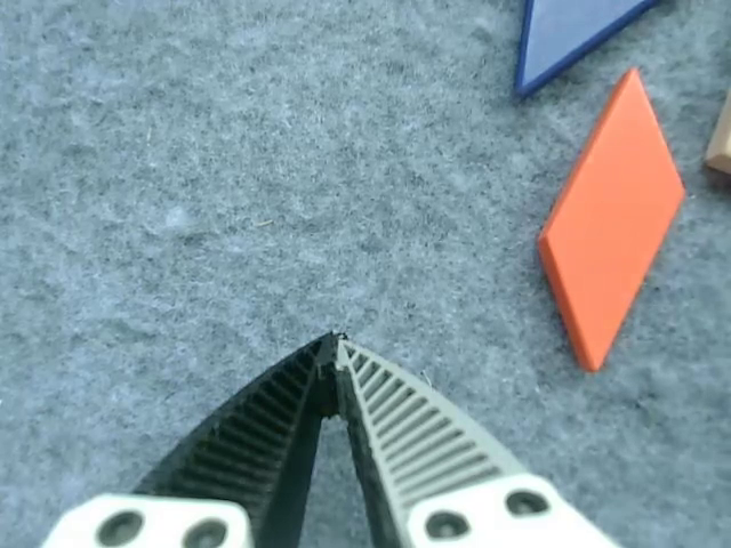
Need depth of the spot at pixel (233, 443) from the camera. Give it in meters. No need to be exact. 0.09
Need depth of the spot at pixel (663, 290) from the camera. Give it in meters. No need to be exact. 0.13
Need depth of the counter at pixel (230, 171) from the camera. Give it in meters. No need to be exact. 0.14
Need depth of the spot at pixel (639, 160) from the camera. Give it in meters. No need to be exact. 0.12
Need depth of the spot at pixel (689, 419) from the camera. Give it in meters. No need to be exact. 0.13
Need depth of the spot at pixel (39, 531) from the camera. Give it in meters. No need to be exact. 0.13
